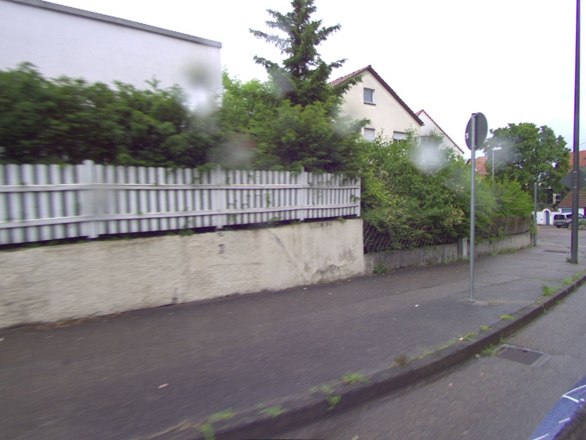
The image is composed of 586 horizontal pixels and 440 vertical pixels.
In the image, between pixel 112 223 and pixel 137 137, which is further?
pixel 137 137

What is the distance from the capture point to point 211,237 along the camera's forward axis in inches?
219

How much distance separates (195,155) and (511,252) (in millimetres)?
14164

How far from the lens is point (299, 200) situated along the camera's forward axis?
22.4ft

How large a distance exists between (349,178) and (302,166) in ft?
4.77

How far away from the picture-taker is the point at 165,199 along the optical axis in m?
5.10

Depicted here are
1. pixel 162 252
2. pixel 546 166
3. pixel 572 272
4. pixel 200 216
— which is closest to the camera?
pixel 162 252

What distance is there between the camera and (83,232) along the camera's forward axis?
4459 mm

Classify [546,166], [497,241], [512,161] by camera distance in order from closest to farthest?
[497,241] < [546,166] < [512,161]

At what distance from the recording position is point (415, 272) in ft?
28.6

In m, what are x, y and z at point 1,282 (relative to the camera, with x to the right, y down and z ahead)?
(-3.18, 0.66, 3.88)

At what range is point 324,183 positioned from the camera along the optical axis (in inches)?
286

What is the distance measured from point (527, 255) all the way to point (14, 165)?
51.3ft

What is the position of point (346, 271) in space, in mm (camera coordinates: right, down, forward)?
(1119, 1054, 7734)

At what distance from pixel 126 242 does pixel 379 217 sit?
217 inches

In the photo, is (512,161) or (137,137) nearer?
(137,137)

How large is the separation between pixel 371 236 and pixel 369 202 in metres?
1.01

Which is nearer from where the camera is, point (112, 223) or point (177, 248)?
point (112, 223)

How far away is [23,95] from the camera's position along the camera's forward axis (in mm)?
3985

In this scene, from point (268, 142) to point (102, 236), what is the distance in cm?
352

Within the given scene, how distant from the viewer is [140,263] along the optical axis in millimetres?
4864

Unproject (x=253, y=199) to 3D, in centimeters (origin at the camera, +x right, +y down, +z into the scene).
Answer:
(-67, -34, 611)

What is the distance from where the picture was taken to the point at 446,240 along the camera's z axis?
11424mm
